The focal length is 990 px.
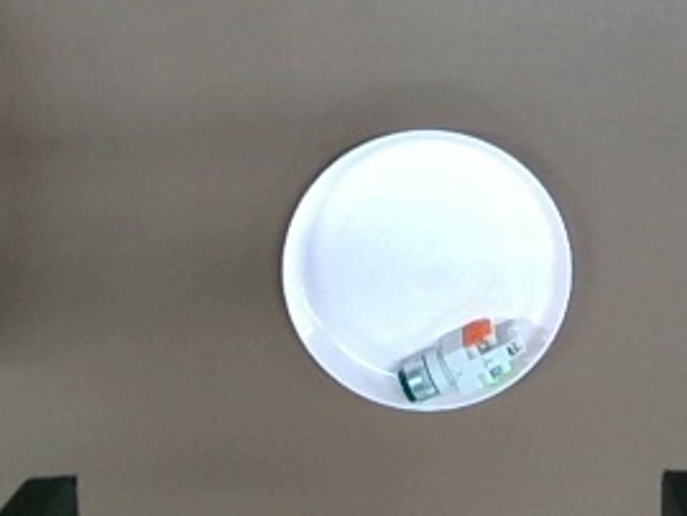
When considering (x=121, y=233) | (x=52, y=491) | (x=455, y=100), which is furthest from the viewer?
(x=121, y=233)

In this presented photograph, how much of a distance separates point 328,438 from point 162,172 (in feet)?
0.689

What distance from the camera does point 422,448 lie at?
2.253 feet

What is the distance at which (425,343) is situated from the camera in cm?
66.3

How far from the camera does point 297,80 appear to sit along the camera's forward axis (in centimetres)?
63.1

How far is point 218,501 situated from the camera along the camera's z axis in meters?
0.710

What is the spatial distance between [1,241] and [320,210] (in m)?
0.213

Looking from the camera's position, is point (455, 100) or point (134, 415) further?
point (134, 415)

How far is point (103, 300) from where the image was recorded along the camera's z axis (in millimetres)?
681

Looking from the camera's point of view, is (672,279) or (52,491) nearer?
(52,491)

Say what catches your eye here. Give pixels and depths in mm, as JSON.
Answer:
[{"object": "white plate", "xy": [407, 243], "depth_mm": 648}]

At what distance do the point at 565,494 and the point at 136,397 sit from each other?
0.976ft

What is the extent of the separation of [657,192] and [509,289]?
11.6cm

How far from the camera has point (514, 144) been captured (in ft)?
2.062

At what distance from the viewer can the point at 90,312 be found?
26.92 inches

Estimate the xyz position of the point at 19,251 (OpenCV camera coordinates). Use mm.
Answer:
(-212, -7, 677)

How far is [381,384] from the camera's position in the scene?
2.177 ft

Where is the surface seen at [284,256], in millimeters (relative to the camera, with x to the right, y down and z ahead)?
(-36, -3, 642)
